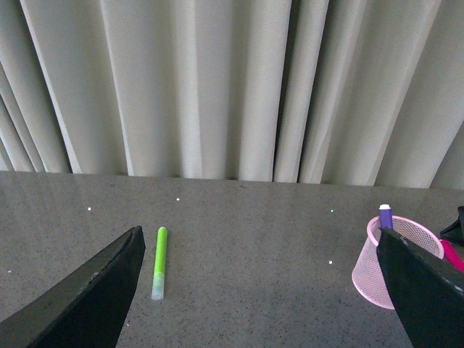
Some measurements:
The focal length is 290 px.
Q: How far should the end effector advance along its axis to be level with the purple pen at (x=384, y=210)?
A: Around 23.8 cm
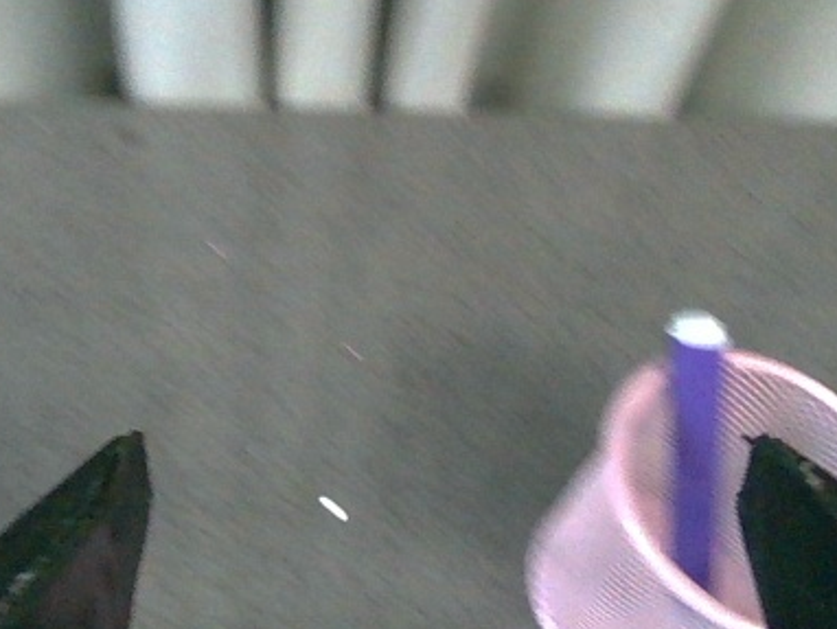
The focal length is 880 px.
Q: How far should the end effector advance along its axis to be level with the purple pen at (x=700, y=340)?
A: Around 13.2 cm
